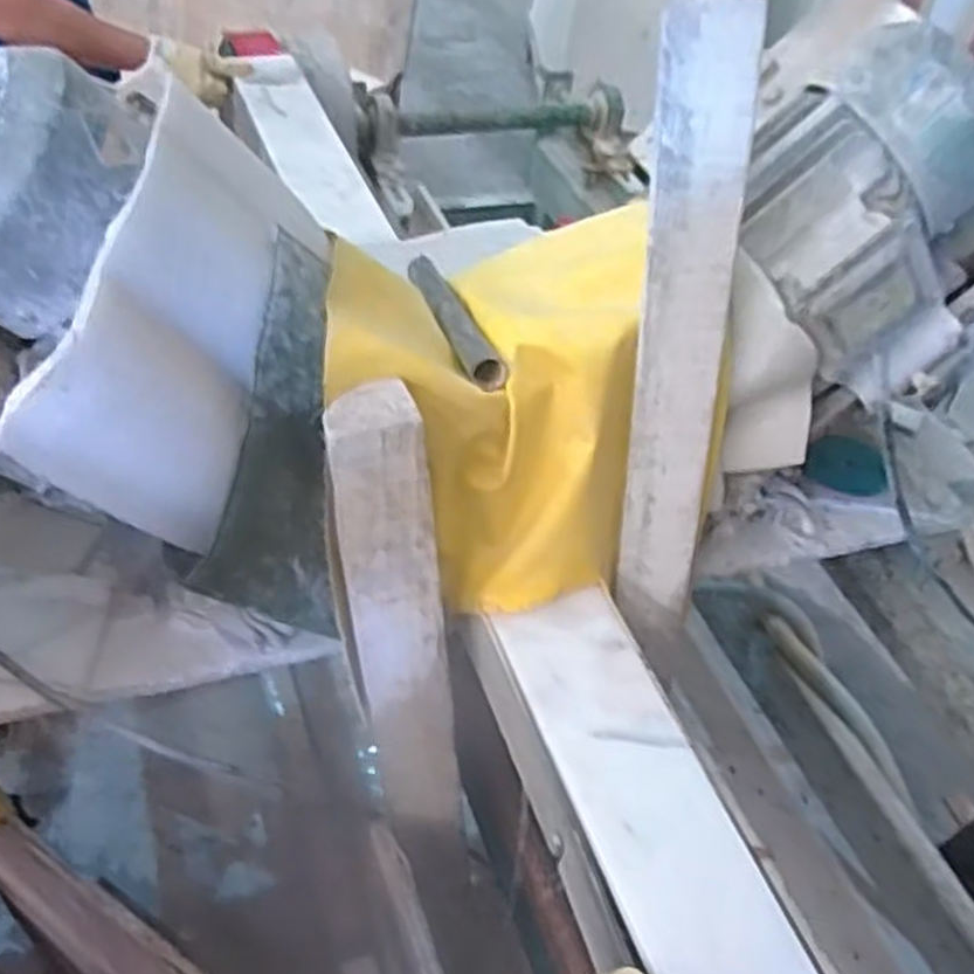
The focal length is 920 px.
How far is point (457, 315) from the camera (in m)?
0.766
